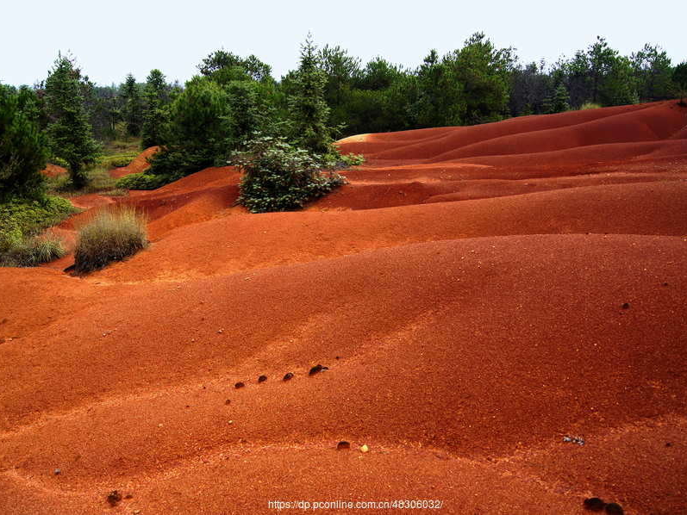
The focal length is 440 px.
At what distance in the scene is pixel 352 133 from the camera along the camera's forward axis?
36.5 meters

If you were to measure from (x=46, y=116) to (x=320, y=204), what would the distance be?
29210 millimetres

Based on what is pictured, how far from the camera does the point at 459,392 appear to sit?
3.39m

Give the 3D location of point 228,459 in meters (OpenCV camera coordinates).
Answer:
(-0.80, 1.41, 3.11)

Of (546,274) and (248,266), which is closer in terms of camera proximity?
(546,274)

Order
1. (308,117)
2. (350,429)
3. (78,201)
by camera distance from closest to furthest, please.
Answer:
1. (350,429)
2. (308,117)
3. (78,201)

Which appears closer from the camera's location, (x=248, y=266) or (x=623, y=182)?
(x=248, y=266)

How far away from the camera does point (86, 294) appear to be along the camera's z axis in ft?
21.3

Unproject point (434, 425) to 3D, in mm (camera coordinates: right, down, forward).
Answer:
(653, 1202, 3156)

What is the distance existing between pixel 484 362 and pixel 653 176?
29.0ft

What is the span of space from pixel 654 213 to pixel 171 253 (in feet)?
26.5

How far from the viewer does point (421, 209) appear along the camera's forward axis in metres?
9.08

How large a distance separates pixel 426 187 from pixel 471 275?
7137mm

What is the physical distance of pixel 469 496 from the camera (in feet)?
8.24

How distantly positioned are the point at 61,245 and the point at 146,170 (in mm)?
14095

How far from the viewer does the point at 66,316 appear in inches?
231

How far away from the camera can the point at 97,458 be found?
333 centimetres

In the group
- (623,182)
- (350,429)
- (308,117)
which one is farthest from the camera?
(308,117)

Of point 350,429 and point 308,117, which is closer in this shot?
point 350,429

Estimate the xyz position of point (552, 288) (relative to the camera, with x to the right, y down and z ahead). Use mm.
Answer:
(2035, 297, 4275)

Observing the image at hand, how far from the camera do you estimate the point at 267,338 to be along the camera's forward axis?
4723 mm

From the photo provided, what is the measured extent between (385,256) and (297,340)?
1796mm

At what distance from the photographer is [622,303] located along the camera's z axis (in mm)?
3847
